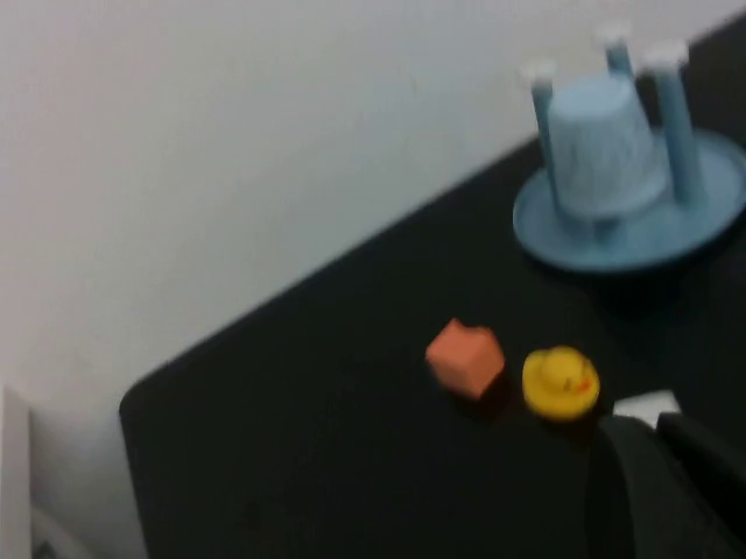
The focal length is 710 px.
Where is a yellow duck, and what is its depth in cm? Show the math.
Position in the image: (560, 380)
Edge pixels: (522, 384), (599, 384)
Apparent span = 599 - 522 = 77 px
Actual span ~ 5.2 cm
Depth = focal length * actual span / apparent span = 710 * 5.2 / 77 = 47.9 cm
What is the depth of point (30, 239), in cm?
61.5
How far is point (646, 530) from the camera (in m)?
0.08
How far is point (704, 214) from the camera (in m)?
0.56
